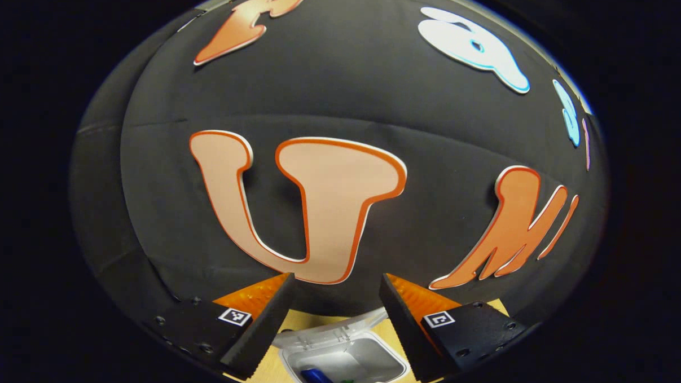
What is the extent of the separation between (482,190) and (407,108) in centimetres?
18.1

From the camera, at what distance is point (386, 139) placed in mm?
212

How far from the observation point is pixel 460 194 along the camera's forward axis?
0.23m

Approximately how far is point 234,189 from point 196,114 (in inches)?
7.59

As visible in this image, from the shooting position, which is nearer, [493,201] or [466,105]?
[466,105]

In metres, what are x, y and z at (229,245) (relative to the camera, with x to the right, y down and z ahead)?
(-0.247, 0.136, 0.334)

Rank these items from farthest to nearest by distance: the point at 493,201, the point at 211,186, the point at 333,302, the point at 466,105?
the point at 333,302 > the point at 211,186 > the point at 493,201 > the point at 466,105

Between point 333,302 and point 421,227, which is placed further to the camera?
point 333,302

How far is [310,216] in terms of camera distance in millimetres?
232

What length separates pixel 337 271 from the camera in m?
0.28

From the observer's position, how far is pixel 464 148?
0.20 metres

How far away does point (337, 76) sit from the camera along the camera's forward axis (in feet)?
0.65

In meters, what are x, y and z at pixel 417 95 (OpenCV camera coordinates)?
(0.103, -0.144, 0.192)

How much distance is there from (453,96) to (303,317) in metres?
0.68

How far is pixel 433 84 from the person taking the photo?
18.3 cm

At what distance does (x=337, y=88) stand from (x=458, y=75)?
0.610 feet

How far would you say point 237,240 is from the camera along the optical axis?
1.017ft
